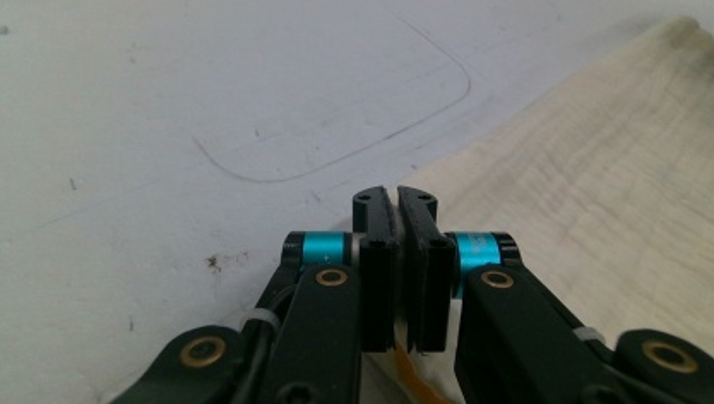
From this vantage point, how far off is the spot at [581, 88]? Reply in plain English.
21.6 cm from the camera.
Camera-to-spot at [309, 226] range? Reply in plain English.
About 13.1 cm from the camera.
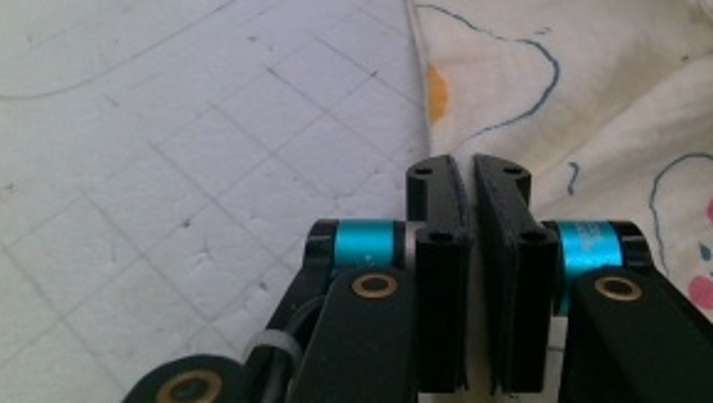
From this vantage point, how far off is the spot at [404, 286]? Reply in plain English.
7.0 cm from the camera.
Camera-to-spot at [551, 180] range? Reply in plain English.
About 12.7 cm from the camera.
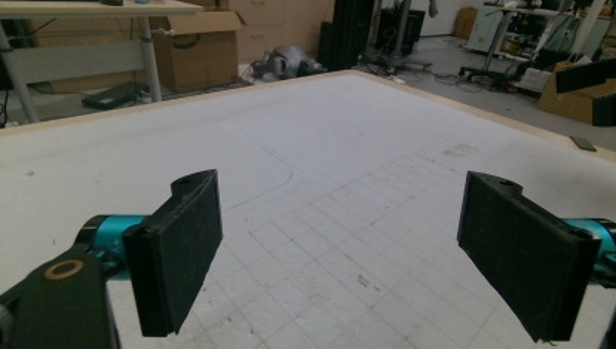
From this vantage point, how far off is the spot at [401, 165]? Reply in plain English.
33.4 cm from the camera.
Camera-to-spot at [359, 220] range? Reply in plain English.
About 25.3 cm from the camera.
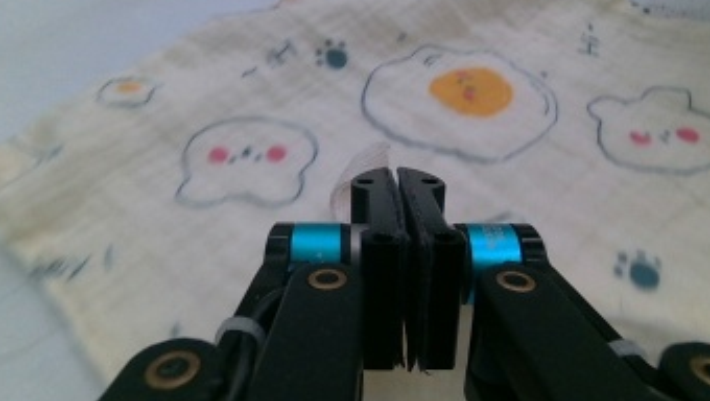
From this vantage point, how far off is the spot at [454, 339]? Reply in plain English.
7.9 cm from the camera.
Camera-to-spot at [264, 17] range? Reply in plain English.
About 23.1 cm from the camera.
